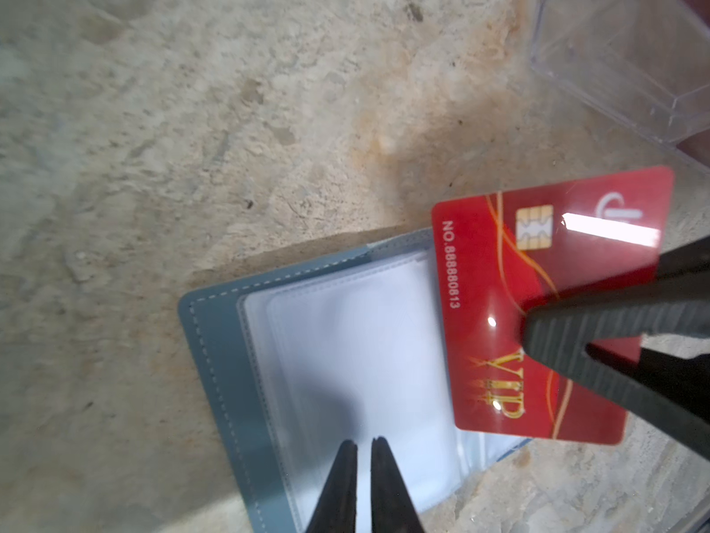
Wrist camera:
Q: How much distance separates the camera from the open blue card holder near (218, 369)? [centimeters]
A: It's 8.7 centimeters away.
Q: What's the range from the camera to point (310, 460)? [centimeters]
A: Approximately 9.6 centimeters.
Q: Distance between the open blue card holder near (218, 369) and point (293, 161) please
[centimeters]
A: It comes to 6.2 centimeters.
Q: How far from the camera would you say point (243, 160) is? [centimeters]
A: It's roughly 8.9 centimeters from the lens.
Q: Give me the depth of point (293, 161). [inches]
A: 3.7 inches, roughly.
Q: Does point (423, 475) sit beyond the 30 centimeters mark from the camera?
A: no
